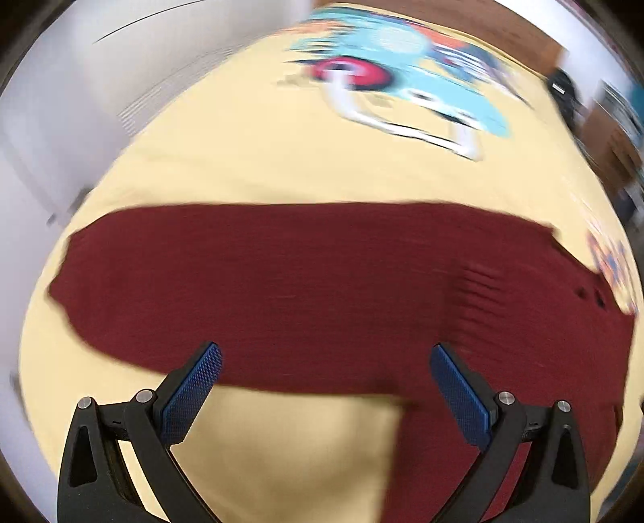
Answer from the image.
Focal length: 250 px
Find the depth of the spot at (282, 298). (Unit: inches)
6.9 inches.

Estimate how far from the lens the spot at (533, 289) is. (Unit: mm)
Estimated at 188 millimetres.

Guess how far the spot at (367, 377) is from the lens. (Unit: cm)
Close to 15.1 centimetres.

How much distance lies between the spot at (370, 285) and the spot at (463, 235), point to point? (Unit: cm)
Around 10.4 centimetres.

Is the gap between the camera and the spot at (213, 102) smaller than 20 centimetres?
Nope.

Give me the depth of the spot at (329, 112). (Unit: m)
0.290 metres or so.

